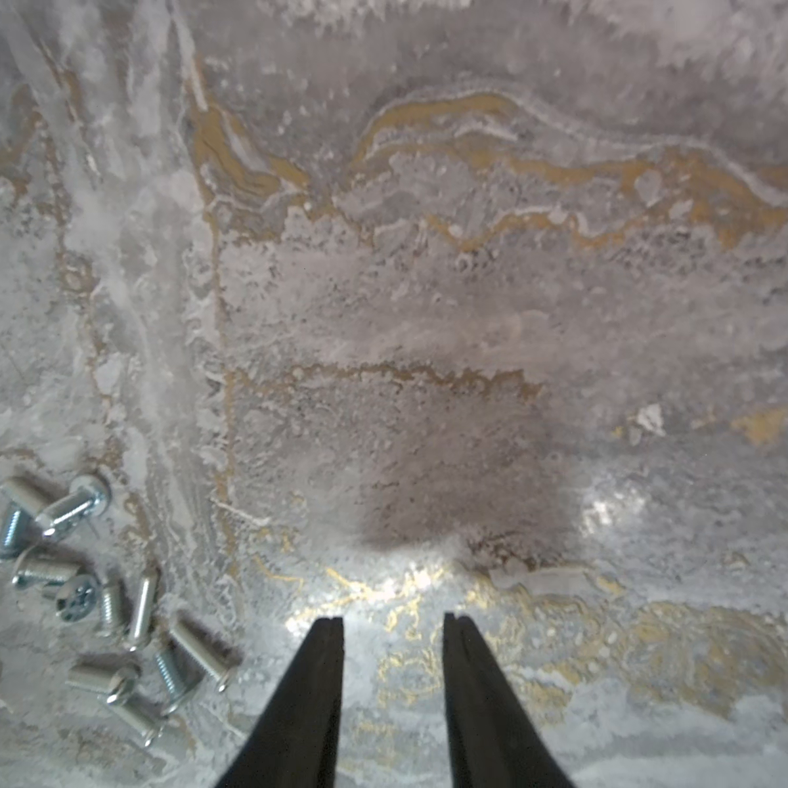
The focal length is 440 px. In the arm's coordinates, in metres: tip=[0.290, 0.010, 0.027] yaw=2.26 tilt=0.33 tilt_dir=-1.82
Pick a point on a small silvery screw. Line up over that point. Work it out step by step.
Small silvery screw: pixel (113, 685)
Going straight down, the gripper lands at: (414, 585)
Offset right in the picture: about -0.098 m
Offset up in the picture: about -0.048 m
Picture right, in the arm's axes = (cos(yaw), sin(yaw)) = (cos(2.26), sin(2.26)) = (-0.636, 0.772)
Picture up, in the arm's axes = (-sin(yaw), cos(yaw)) = (-0.772, -0.636)
Move = offset right * picture right + offset up * picture up = -0.098 * (-0.636, 0.772) + (-0.048) * (-0.772, -0.636) = (0.099, -0.045) m
New position = tip + move = (0.290, 0.010) + (0.099, -0.045) = (0.389, -0.035) m
Distance to move = sqrt(0.099^2 + (-0.045)^2) = 0.109 m
Lined up before the move (within 0.02 m)? 0.109 >= 0.02, so no
